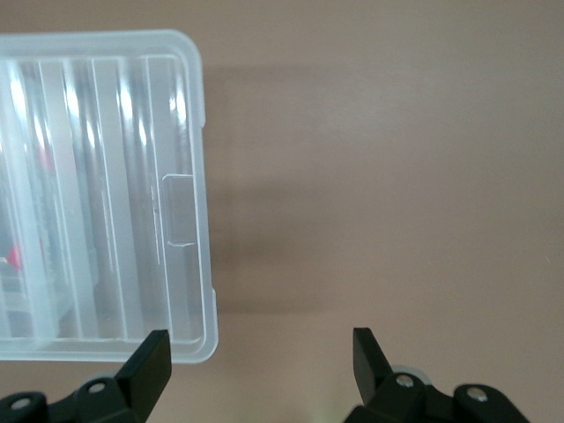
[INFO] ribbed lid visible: yes
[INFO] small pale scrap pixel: no small pale scrap visible
